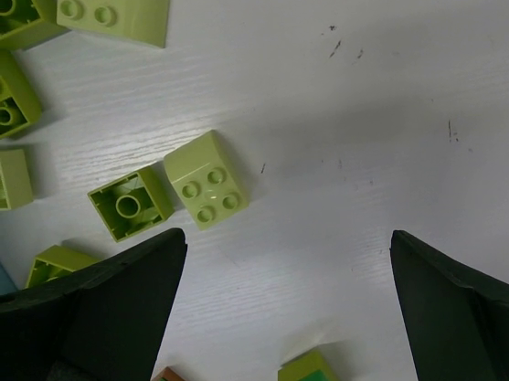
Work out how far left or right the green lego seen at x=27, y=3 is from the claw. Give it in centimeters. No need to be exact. left: 13
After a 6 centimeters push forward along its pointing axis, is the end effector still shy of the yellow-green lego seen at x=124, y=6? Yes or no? Yes.
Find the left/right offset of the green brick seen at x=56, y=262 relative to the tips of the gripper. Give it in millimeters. left: 133
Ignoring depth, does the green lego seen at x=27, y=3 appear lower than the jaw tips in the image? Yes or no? No.
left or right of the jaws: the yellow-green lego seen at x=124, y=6 left
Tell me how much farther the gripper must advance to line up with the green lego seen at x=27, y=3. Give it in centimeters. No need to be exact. 10
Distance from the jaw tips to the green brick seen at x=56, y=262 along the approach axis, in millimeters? 17
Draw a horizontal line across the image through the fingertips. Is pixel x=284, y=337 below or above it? Below.
